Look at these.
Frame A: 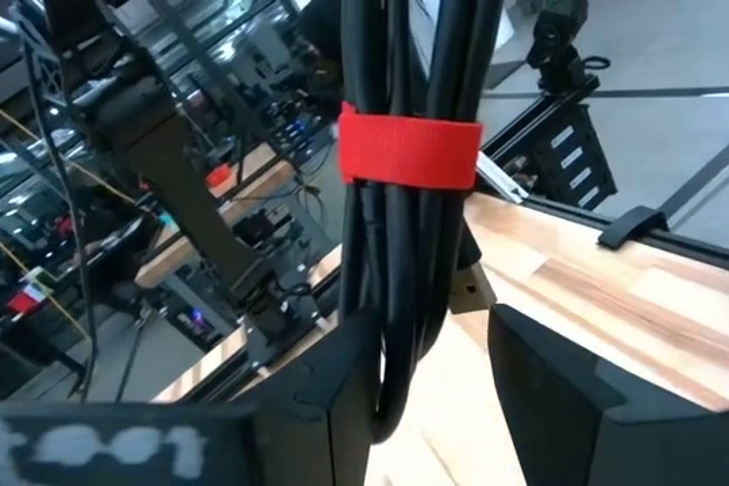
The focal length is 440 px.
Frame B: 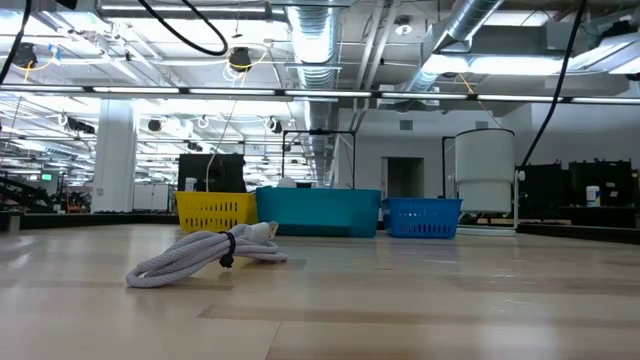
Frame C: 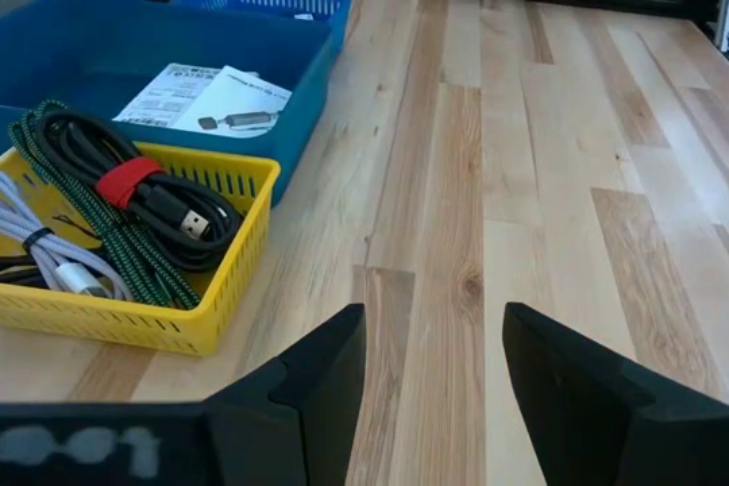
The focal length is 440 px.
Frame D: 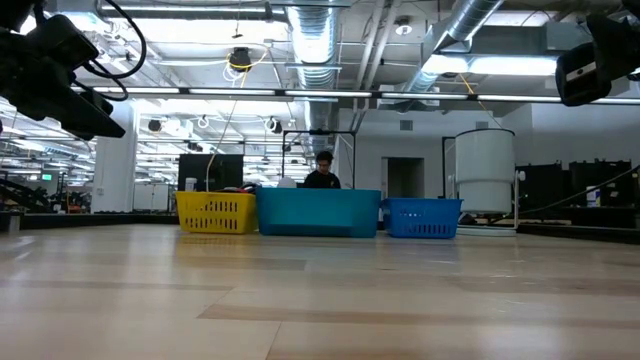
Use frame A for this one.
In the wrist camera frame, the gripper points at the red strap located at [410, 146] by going up.
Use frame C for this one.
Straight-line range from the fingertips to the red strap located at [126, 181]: 0.197 m.
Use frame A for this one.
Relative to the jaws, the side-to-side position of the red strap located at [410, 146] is 0.008 m to the left.
